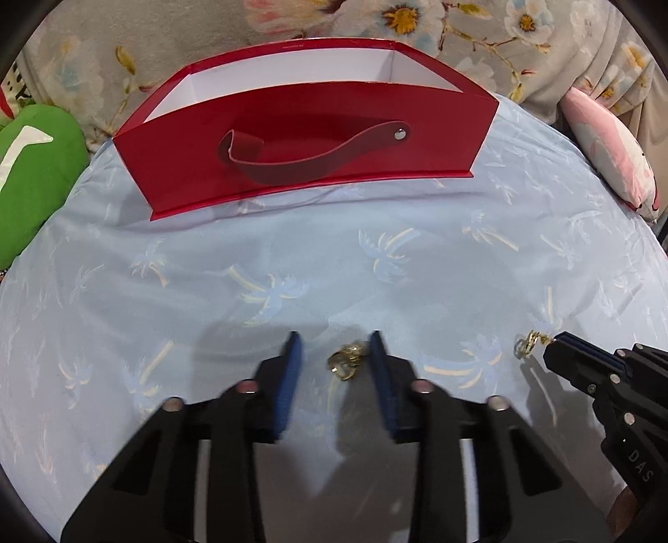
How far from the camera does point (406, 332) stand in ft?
0.43

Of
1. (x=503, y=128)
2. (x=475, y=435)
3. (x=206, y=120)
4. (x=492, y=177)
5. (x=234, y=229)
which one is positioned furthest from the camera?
(x=503, y=128)

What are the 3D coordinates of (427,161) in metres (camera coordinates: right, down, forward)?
(0.087, -0.101, 0.212)

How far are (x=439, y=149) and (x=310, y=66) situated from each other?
0.25m

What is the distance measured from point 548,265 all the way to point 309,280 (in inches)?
7.73

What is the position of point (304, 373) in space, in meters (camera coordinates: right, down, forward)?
(-0.015, 0.050, 0.118)

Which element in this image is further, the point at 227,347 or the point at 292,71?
the point at 292,71

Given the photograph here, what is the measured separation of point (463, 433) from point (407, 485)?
0.05 meters

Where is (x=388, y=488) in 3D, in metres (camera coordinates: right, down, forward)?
(0.024, 0.098, 0.083)

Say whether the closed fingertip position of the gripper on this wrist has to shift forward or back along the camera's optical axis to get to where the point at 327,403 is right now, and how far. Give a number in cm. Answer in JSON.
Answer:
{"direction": "back", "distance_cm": 2.1}

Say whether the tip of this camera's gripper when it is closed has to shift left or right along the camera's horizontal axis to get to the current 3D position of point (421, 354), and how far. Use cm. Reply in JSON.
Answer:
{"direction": "right", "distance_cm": 4.6}

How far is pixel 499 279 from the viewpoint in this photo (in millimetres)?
153

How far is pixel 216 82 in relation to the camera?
10.93 inches

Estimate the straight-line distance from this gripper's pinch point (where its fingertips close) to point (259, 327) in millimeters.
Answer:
40

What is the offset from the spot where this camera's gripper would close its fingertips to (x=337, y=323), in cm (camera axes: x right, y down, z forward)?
(0.2, -0.7, 0.4)

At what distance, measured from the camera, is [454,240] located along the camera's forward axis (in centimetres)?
17.4

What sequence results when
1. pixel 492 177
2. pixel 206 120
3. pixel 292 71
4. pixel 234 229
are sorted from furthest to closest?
pixel 292 71 → pixel 492 177 → pixel 234 229 → pixel 206 120

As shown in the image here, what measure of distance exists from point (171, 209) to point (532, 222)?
341 millimetres

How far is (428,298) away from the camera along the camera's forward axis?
0.474 ft

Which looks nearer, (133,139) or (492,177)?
(133,139)

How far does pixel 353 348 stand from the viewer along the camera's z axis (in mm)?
124

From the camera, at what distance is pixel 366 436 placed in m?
0.10

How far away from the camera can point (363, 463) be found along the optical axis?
0.09 m

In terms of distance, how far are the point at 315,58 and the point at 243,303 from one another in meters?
0.36

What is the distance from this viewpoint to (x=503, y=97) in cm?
37.7

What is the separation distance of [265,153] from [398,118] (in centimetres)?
10.5
